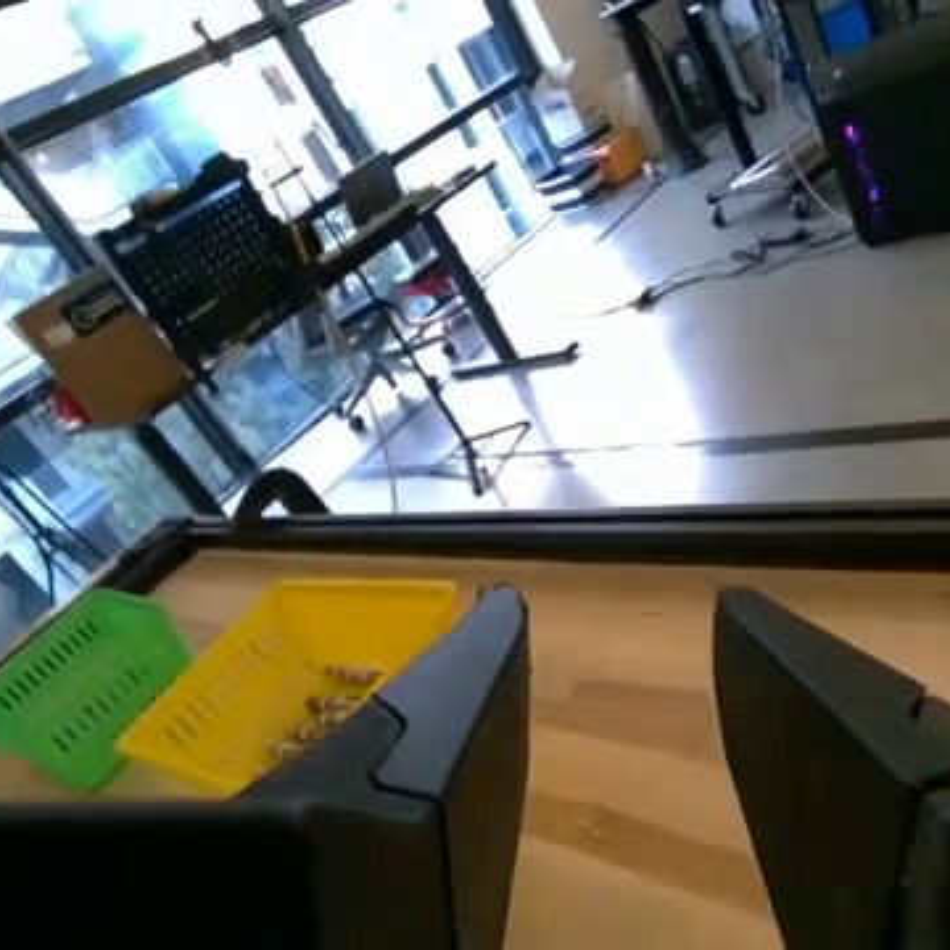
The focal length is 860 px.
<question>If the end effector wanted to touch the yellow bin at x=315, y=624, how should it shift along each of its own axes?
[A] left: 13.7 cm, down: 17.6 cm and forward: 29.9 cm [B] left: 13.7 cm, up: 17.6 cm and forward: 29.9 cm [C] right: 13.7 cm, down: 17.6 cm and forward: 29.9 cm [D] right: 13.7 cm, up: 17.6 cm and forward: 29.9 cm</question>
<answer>A</answer>
